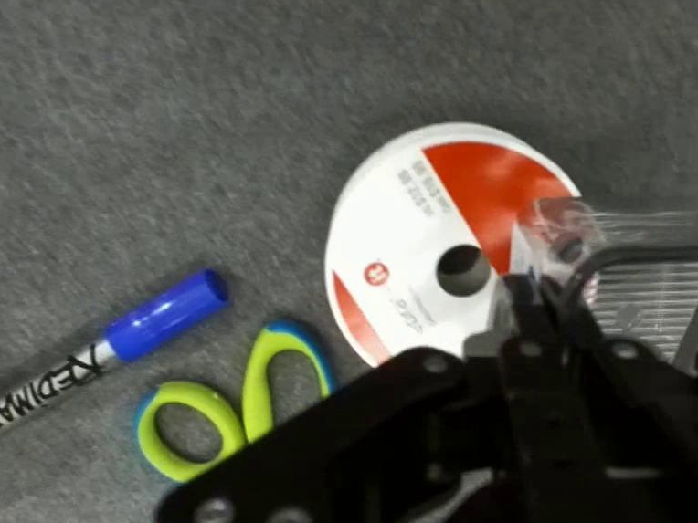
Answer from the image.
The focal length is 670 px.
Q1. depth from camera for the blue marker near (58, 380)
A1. 27.5 centimetres

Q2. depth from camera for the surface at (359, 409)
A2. 10.8 centimetres

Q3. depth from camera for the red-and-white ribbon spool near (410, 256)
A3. 24.4 centimetres

